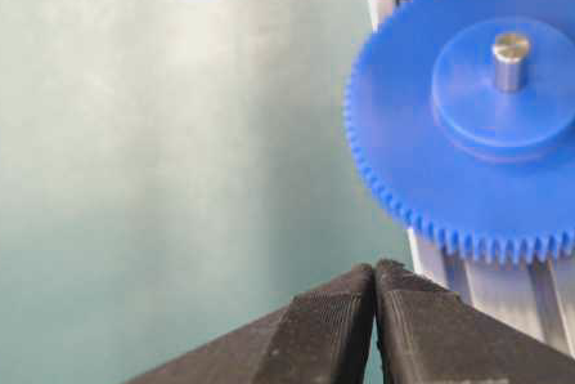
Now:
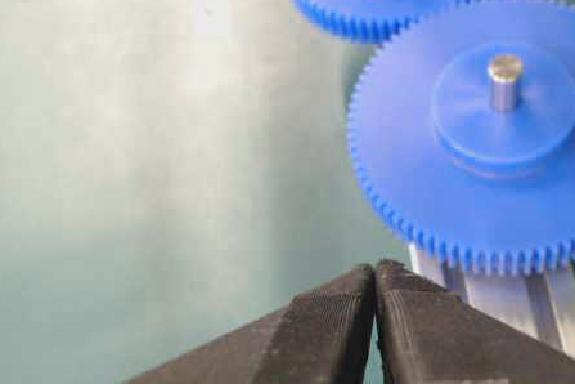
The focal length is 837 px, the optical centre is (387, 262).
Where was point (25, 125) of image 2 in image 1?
[7, 97]
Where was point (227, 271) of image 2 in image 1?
[217, 253]
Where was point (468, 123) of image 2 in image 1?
[471, 103]
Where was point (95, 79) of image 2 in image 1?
[81, 49]
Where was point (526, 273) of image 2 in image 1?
[529, 262]
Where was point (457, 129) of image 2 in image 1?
[458, 109]
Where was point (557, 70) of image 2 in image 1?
[564, 48]
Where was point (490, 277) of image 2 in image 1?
[491, 265]
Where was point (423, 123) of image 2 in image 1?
[423, 102]
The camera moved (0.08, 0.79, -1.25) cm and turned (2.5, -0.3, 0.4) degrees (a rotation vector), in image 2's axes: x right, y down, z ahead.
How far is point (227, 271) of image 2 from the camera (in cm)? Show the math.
Same point in image 1: (217, 253)
Lens distortion: small
With the camera's turn undone = (217, 253) rotated by (-2.5, 0.3, -0.4) degrees = (222, 291)
Disparity in y = 291 - 271 = 20 px
Pixels from centre = 291 - 262 = 29 px
Depth = (focal length * move down - pixels from centre * move ahead) / disparity = (837 * 0.79 - 29 * (-1.25)) / 20 = (661.23 - (-36.25)) / 20 = 697.48 / 20 = 34.9 cm
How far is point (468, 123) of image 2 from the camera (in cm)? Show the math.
Same point in image 1: (471, 103)
Lens distortion: small
With the camera's turn undone = (471, 103) rotated by (-2.5, 0.3, -0.4) degrees = (474, 140)
Disparity in y = 140 - 123 = 17 px
Pixels from centre = 140 - 262 = -122 px
Depth = (focal length * move down - pixels from centre * move ahead) / disparity = (837 * 0.79 - (-122) * (-1.25)) / 17 = (661.23 - 152.5) / 17 = 508.73 / 17 = 29.9 cm
